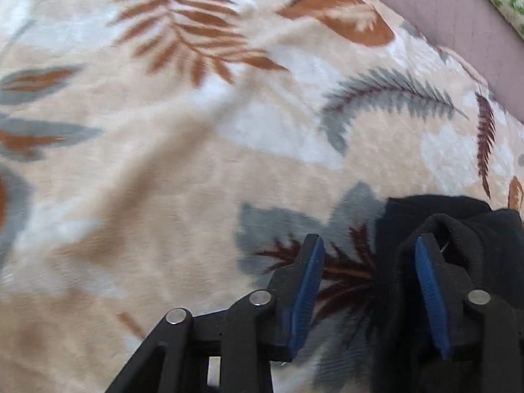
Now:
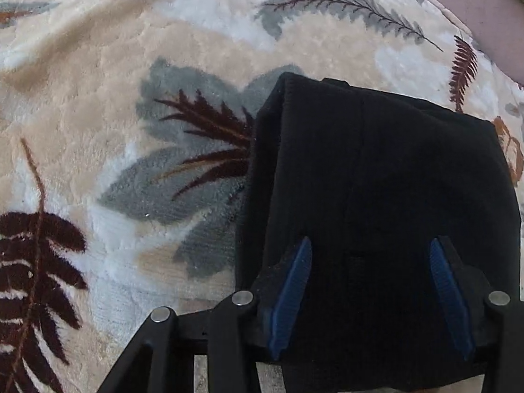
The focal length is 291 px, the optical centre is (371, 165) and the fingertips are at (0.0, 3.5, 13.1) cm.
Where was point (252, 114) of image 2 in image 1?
[341, 248]
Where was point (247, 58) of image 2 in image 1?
[323, 185]
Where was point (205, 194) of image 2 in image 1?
[322, 331]
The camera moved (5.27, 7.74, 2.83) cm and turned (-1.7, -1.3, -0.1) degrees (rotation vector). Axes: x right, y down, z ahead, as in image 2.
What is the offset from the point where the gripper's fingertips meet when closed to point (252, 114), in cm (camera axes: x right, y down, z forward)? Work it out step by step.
Match in image 1: (341, 248)
Lens distortion: small
Corrected for the turn = (341, 248) rotated by (1.7, 1.3, 0.1) degrees = (348, 239)
Shift in y = 239 - 114 = 125 px
Pixels from centre = 239 - 165 = 74 px
Depth = (focal length * move down - pixels from centre * move ahead) / shift = (291 * 7.74 - 74 * 2.83) / 125 = (2252.34 - 209.42) / 125 = 2042.92 / 125 = 16.3 cm
Right of the camera: about -7.2 cm
Down from the camera: about -3.1 cm
Offset = (right, down, depth) - fingertips = (-7.2, -3.1, 16.3) - (0.0, 3.5, 13.1) = (-7.2, -6.6, 3.2) cm
Would the fingertips close on that exact spot? no
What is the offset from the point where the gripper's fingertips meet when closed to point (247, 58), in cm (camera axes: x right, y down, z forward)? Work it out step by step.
Match in image 1: (323, 185)
Lens distortion: too large to triangulate
Depth: about 16.7 cm
Right of the camera: about -8.0 cm
Down from the camera: about -6.9 cm
Offset = (right, down, depth) - fingertips = (-8.0, -6.9, 16.7) - (0.0, 3.5, 13.1) = (-8.0, -10.4, 3.6) cm
Would the fingertips close on that exact spot? no
